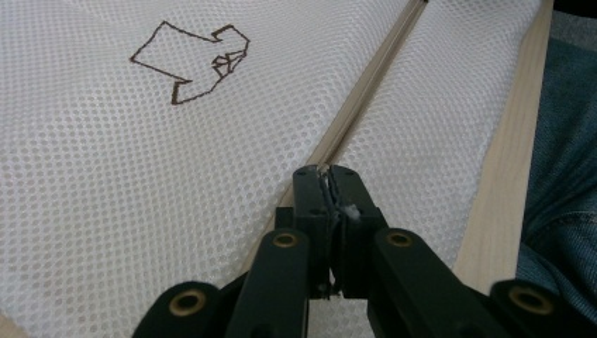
Which is at less depth: the spot at pixel <172, 234> or the spot at pixel <548, 95>? Format: JSON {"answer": "spot at pixel <172, 234>"}
Please report the distance between the lens and the spot at pixel <492, 269>. (Unit: cm) Format: JSON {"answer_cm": 14.2}
Depth reading at the spot at pixel <111, 26> (cm)? Format: JSON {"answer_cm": 18.8}
Guess how far the spot at pixel <179, 76> is from the lens. (Unit: cm) Format: JSON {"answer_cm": 17.4}
The spot at pixel <172, 234> and the spot at pixel <111, 26>: distance (cm)? Format: JSON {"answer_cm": 14.2}
